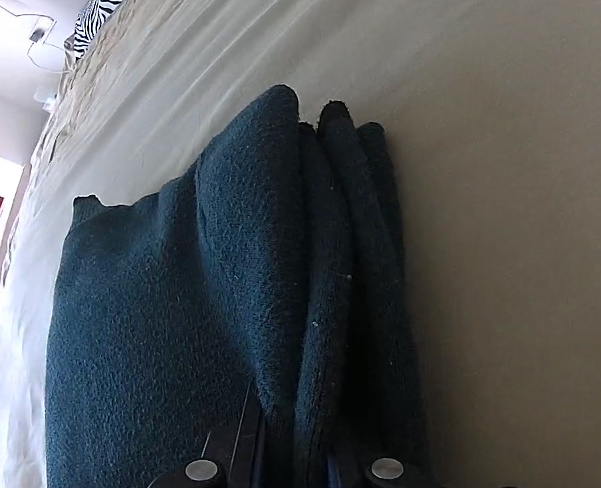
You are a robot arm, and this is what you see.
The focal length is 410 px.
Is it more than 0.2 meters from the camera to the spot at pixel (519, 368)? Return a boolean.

False

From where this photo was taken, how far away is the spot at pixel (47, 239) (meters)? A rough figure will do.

Somewhere near 0.58 meters.

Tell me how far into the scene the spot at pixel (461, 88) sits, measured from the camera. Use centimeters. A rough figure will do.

16 centimeters.

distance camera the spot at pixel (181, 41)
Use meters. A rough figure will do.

0.43 meters, roughly.

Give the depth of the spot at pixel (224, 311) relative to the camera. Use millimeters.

It's roughly 153 millimeters from the lens.

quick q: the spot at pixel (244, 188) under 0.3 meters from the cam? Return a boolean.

True

